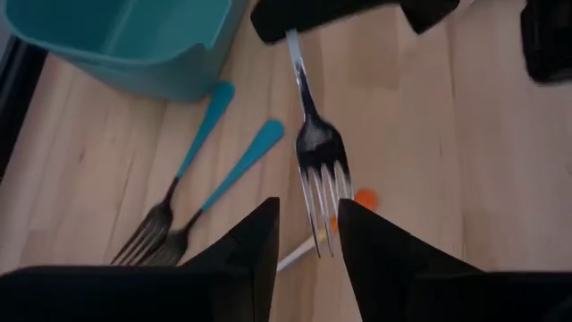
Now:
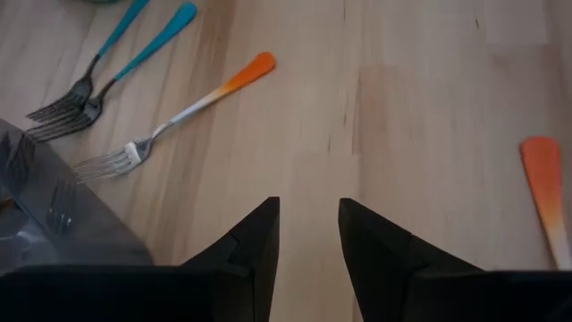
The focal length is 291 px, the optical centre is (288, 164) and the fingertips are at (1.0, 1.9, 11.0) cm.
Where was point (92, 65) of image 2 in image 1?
[171, 191]
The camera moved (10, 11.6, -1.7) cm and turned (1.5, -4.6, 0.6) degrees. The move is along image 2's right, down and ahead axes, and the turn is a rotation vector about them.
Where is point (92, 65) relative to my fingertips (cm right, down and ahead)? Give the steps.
Same point in image 1: (171, 191)
Lens distortion: small
Without the rotation = (171, 191) rotated by (-1.5, 4.6, -0.6) degrees = (197, 199)
Parallax in y = 199 - 65 = 134 px
Pixels from centre = 199 - 164 = 35 px
Depth = (focal length · move down - pixels from centre · move ahead) / parallax = (291 · 11.6 - 35 · (-1.7)) / 134 = (3375.6 - (-59.5)) / 134 = 3435.1 / 134 = 25.6 cm
Right of the camera ≈ -17.5 cm
Down from the camera ≈ -8.8 cm
From the fingertips = (right, down, depth) - fingertips = (-17.5, -8.8, 25.6) - (1.0, 1.9, 11.0) = (-18.5, -10.7, 14.6) cm
If I closed now, would that point be between the fingertips? no
